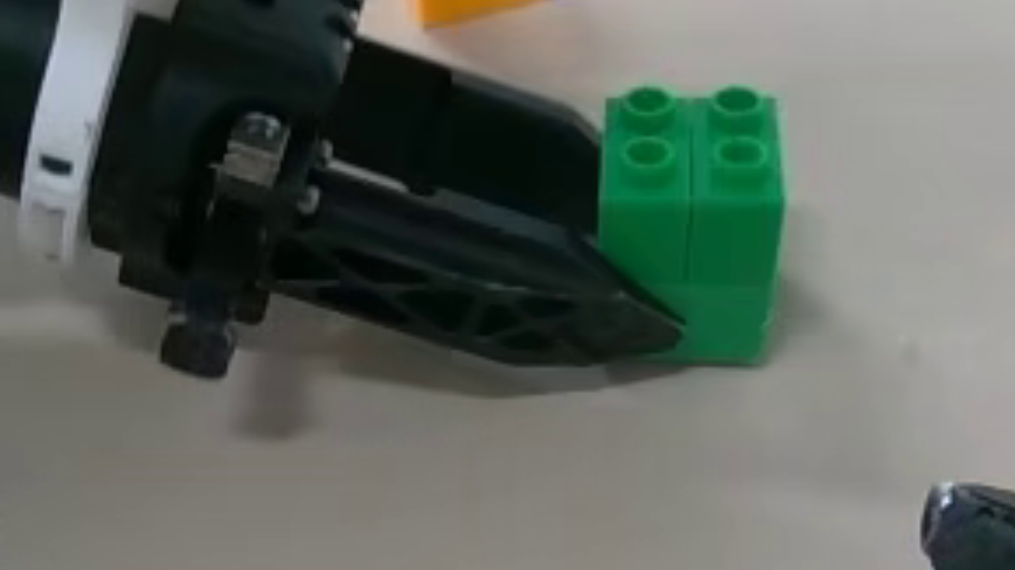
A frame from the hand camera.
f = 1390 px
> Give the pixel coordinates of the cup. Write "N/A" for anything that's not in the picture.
N/A
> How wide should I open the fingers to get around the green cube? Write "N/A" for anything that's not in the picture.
Approximately 2.9 cm
